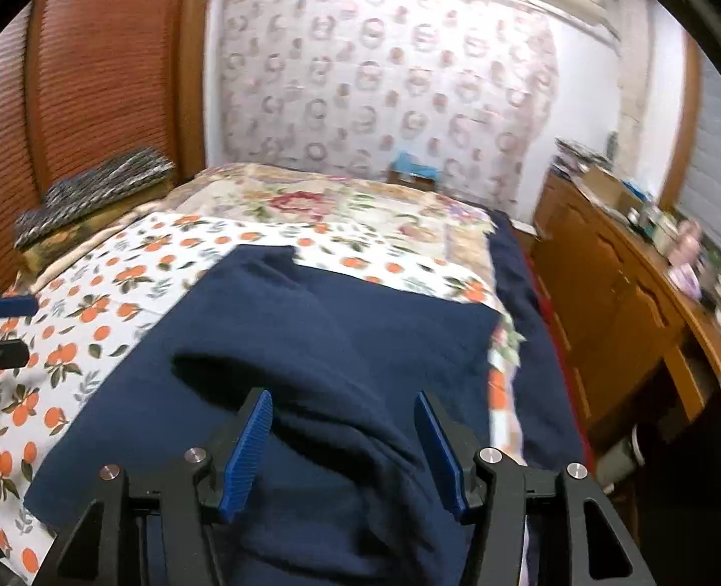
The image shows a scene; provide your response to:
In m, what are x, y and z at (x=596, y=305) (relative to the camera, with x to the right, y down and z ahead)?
(1.087, 0.034, 1.136)

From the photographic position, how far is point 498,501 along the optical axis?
0.057m

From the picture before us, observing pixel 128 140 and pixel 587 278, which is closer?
pixel 128 140

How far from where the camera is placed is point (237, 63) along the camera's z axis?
1.625 meters

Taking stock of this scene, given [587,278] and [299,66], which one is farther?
[299,66]

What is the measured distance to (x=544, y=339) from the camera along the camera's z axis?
72.4cm

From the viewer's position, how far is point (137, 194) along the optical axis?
433 mm

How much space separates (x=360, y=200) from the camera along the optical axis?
1186 millimetres

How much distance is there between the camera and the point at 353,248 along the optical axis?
357mm

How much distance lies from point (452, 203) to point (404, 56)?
109.4cm

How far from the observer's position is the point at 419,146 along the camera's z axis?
186.0 centimetres

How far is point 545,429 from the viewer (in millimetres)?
511

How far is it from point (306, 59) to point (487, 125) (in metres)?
1.225

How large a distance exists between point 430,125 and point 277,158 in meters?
1.072

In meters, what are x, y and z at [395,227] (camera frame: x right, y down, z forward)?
(0.119, -0.221, 1.041)

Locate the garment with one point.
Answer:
(345, 356)

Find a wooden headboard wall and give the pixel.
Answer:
(69, 100)

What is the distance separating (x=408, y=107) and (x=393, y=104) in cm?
9.6
